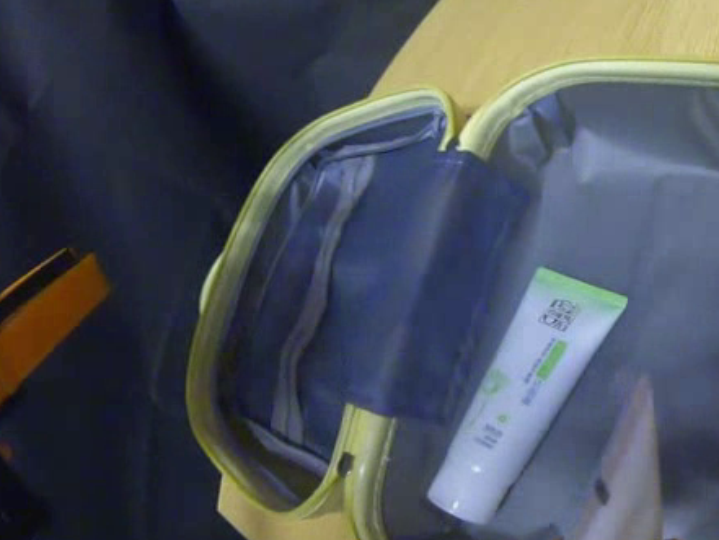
Of the two, the spot at pixel x=465, y=283 and the spot at pixel x=199, y=395, which is closest to the camera?
Answer: spot at pixel x=465, y=283
Of the two, the spot at pixel x=587, y=217 and the spot at pixel x=170, y=221, which is closest to the camera?
Answer: spot at pixel x=587, y=217
Of the two, the spot at pixel x=587, y=79 and the spot at pixel x=247, y=36, which is closest to the camera?
Answer: spot at pixel x=587, y=79
what is distance of the spot at pixel x=452, y=416 to the camera
Report lengths in m. Just the number.
Answer: 0.272
Judging from the image, how far is the spot at pixel x=170, y=221 from the spot at pixel x=199, y=395, in m? Just the number.
Answer: 0.692
What distance is there between the spot at pixel x=465, y=283 and the spot at pixel x=587, y=79, in m? Just the number.
Answer: 0.145
